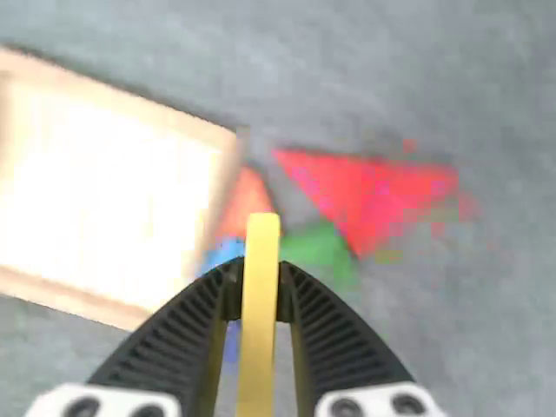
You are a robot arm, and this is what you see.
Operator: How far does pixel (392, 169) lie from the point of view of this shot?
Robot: 20.8 cm.
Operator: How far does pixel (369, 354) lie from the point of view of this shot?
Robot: 8.7 cm.
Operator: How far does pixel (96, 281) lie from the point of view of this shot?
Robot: 22.2 cm.
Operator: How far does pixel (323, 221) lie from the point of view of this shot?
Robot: 21.5 cm.
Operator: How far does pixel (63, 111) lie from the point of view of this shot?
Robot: 19.8 cm.
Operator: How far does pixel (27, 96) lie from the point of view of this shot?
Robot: 19.5 cm.
